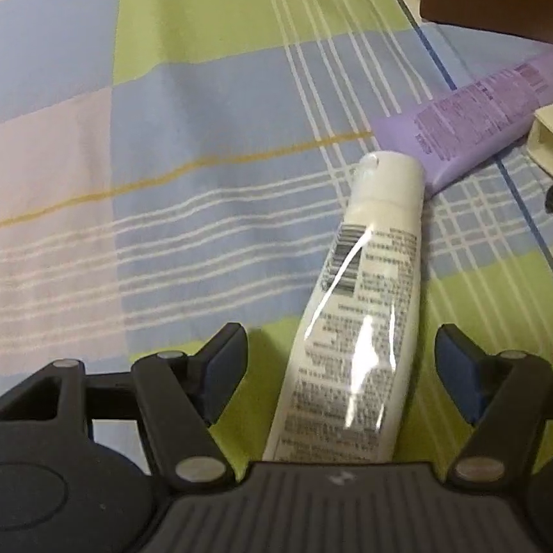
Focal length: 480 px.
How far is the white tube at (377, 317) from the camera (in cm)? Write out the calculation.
Actual size ≈ 3.9 cm
Endpoints: (310, 300), (416, 328)
Size in pixels = √((416 − 310)² + (328 − 300)²) = 110 px
Depth = focal length × actual size / size in pixels = 480 × 3.9 / 110 = 17.0 cm
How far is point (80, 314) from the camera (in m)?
0.172
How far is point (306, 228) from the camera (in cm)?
19.5
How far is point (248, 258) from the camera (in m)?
0.186
